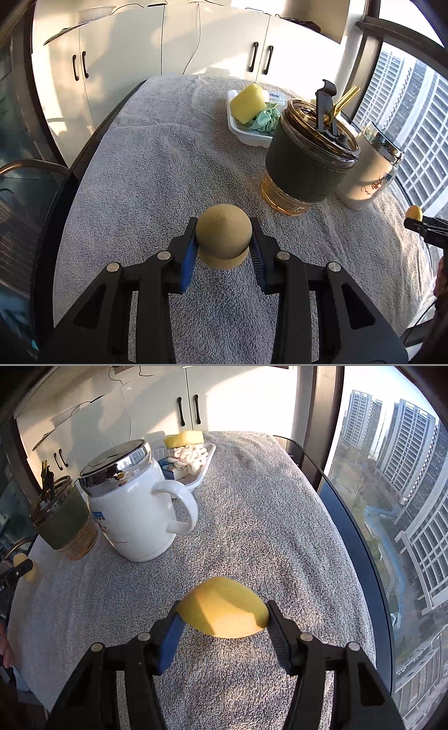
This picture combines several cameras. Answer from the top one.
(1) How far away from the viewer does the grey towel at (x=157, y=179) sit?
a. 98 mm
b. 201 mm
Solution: b
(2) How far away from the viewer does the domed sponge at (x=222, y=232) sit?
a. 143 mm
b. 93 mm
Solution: b
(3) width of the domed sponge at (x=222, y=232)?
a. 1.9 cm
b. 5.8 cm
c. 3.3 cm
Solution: c
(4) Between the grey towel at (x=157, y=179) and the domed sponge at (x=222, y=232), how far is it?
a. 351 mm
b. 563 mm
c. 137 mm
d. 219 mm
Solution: c
